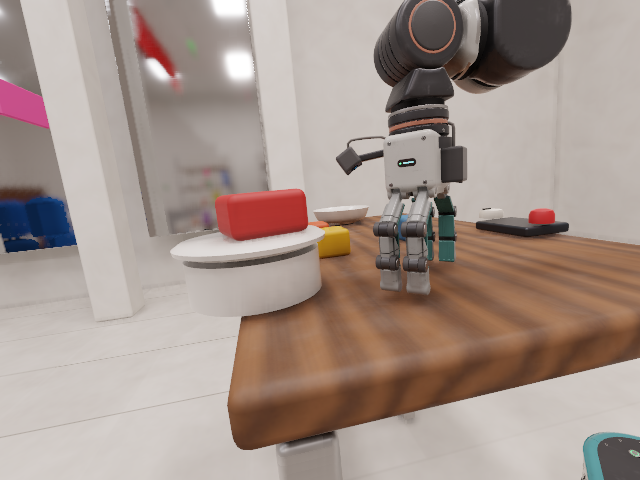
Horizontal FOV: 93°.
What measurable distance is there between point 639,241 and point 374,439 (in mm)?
4084

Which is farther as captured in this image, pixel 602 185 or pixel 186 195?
pixel 602 185

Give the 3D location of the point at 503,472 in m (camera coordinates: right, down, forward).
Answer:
(0.584, 0.740, 0.962)

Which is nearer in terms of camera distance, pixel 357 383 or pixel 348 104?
pixel 357 383

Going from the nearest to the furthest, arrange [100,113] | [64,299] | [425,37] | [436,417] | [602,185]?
[425,37]
[436,417]
[100,113]
[64,299]
[602,185]

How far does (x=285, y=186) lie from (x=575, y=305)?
99.42 inches

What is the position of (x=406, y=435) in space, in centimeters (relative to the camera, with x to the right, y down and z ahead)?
(32.5, 73.5, 113.6)

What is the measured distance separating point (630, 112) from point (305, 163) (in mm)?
3599

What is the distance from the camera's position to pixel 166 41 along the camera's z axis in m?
2.936

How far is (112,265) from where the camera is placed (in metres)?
2.504

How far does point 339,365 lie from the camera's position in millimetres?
207

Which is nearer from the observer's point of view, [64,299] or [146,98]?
[146,98]

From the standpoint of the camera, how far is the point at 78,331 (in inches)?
94.92

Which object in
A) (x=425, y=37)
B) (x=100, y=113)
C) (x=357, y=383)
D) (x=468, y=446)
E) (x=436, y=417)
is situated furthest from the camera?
(x=100, y=113)

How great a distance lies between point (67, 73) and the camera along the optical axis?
7.384ft

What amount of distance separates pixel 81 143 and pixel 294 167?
1.654 m

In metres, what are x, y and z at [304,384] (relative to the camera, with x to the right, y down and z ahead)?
(-0.010, 0.093, 0.195)

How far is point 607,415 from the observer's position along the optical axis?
1.139m

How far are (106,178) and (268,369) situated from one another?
285.9cm

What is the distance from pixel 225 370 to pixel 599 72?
5006mm

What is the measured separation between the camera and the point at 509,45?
0.290 meters

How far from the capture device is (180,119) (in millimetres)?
3060

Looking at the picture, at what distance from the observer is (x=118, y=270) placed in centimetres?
251.9
